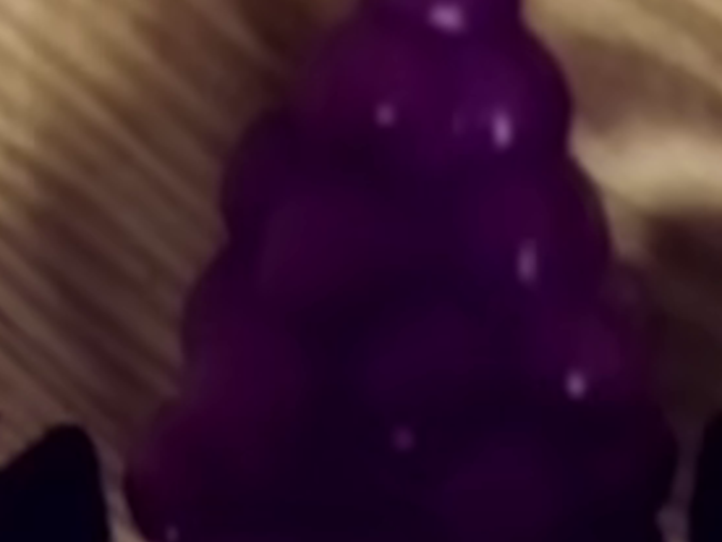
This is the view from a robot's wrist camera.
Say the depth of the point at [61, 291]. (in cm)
14.9
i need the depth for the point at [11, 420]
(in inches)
6.2
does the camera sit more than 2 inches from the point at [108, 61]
yes
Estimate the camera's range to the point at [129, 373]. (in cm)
15.2
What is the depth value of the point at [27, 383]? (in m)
0.156
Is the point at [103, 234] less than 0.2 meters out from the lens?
yes
